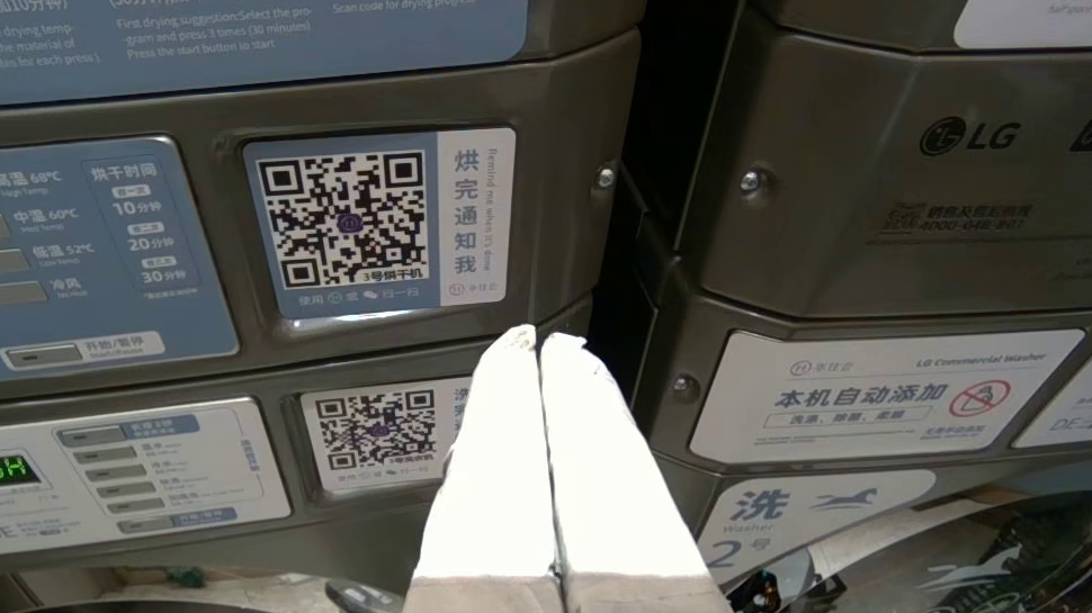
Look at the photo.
1. I'm about to grab the QR sticker at column 347, row 203. How wide is it?
~61 mm
2. Tell me the distance between the camera and the QR sticker at column 347, row 203.
~286 mm
